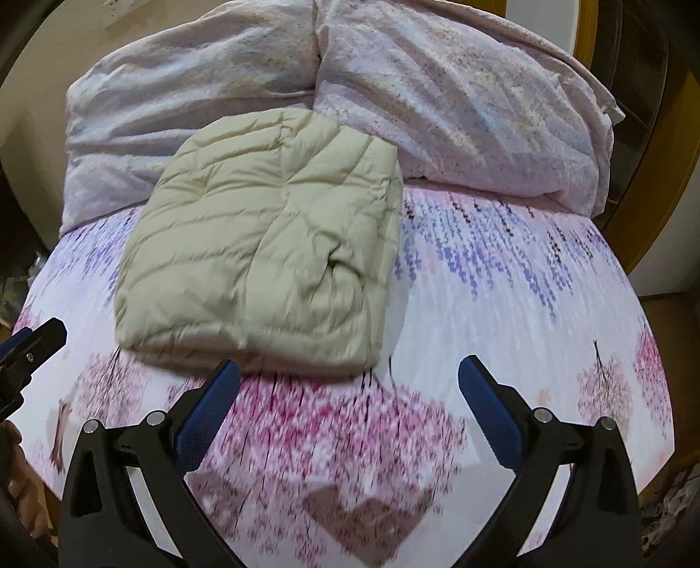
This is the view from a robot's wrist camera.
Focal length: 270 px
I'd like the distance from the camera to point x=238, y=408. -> 196 mm
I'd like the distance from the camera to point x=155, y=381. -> 199 mm
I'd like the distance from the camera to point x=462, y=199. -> 379 mm
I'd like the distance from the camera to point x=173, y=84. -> 269 mm
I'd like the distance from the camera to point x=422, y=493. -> 156 mm
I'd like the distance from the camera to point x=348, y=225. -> 199 mm
